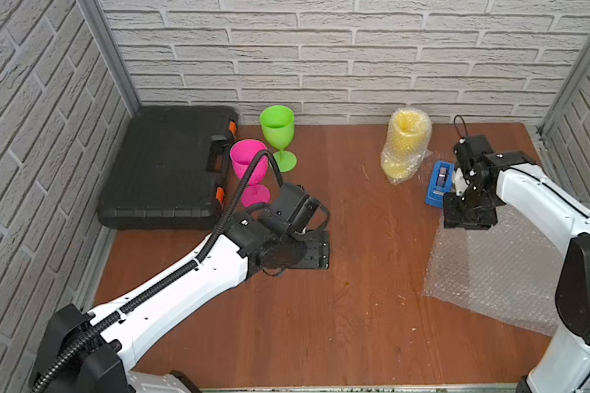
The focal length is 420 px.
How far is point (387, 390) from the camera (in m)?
0.819
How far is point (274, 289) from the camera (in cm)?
91.8
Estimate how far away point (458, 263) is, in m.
0.951
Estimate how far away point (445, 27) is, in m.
1.024
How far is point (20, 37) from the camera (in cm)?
75.4
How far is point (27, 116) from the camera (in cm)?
77.2
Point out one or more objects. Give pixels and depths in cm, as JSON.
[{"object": "black plastic tool case", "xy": [169, 168], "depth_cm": 103.9}]
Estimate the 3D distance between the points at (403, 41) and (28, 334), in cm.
101.9
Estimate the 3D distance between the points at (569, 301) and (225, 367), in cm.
62.4
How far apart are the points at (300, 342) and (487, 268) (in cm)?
43.9
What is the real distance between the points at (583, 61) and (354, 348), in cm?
88.7
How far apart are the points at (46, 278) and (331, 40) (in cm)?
81.6
